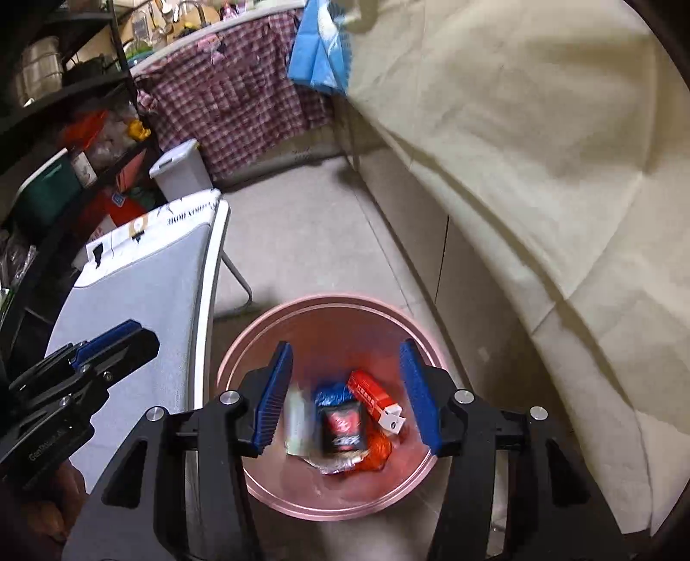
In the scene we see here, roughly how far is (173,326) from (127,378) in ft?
0.331

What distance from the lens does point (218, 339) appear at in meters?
0.644

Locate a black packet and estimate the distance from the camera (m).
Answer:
(343, 427), 0.371 m

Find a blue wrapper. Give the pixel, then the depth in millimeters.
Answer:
(330, 393), 423 millimeters

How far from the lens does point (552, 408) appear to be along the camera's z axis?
0.547ft

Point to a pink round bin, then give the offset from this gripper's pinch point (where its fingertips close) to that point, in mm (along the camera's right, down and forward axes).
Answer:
(328, 301), offset (-21, -15, 189)

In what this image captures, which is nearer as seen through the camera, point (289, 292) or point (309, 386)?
point (309, 386)

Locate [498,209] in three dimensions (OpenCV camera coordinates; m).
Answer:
(0.087, -0.042, 0.129)

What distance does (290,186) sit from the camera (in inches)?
42.88

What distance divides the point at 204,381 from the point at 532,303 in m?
0.283

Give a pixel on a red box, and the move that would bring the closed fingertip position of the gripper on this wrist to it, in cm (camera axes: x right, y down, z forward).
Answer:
(373, 391), offset (4.4, 13.2, 26.1)

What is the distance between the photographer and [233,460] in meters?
0.053

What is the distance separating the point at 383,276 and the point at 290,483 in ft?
1.771

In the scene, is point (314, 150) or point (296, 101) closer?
point (296, 101)

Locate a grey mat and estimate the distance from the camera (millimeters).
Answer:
(142,302), 313 millimeters

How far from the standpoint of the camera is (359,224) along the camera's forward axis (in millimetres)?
841

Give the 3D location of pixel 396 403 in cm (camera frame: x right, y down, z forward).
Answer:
(8.0, 18.7, 37.6)

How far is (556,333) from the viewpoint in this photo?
0.320 ft

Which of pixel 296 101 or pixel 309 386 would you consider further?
pixel 296 101

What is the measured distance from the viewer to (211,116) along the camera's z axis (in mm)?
861

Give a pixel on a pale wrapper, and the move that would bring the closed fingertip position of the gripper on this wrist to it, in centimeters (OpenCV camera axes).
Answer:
[296,419], offset (-7.9, 18.5, 25.8)

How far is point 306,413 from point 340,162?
3.593 ft

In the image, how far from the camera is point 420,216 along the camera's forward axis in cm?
43.3
